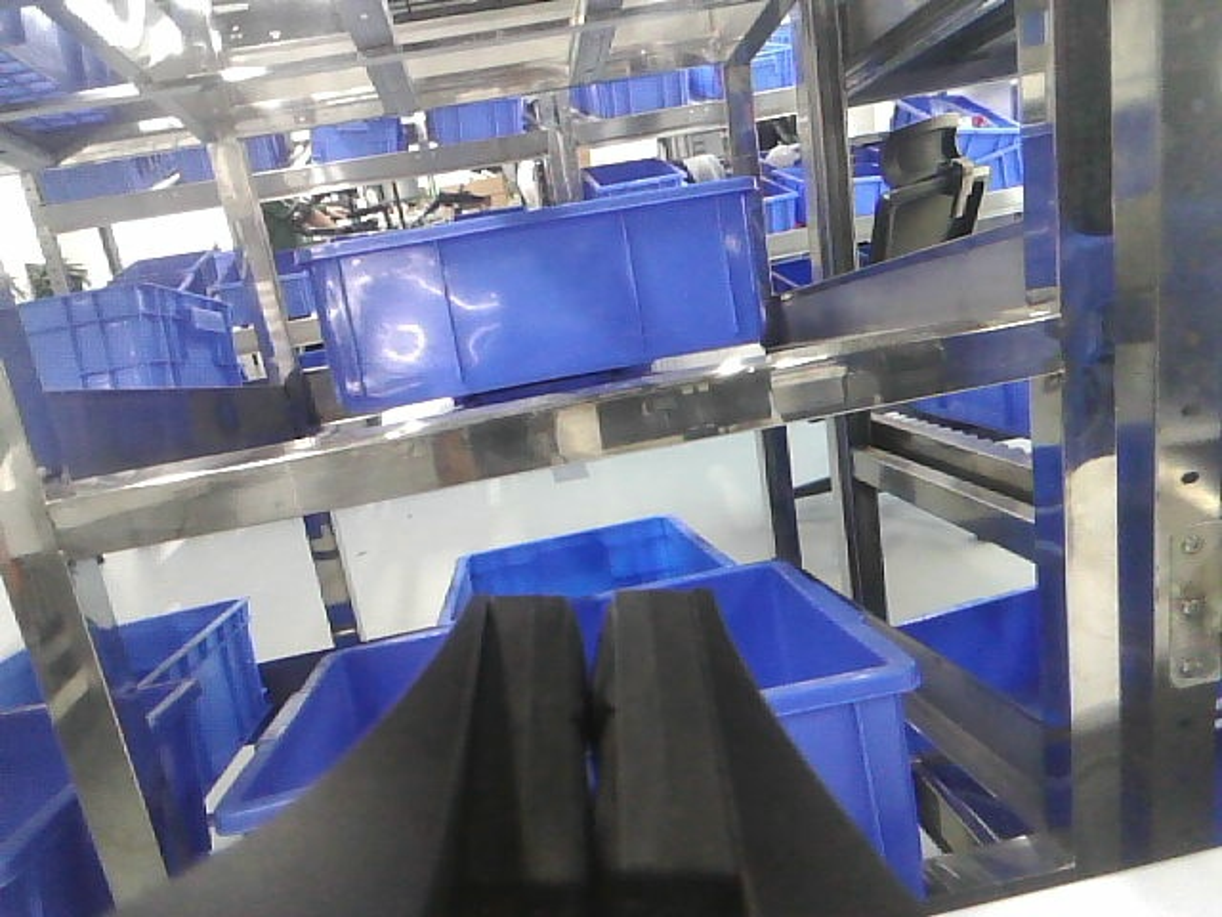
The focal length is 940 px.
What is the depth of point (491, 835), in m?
0.078
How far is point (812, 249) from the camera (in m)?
1.157
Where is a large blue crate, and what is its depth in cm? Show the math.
Position in the image: (489, 304)
Endpoints: (324, 330), (755, 261)
Span in pixels = sqrt((755 - 324)^2 + (330 - 261)^2) = 436 px
Physical span: about 43.4 cm
Distance from the camera = focal length * physical span / span in pixels = 940 * 43.4 / 436 = 93.6 cm
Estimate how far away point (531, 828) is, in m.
0.080
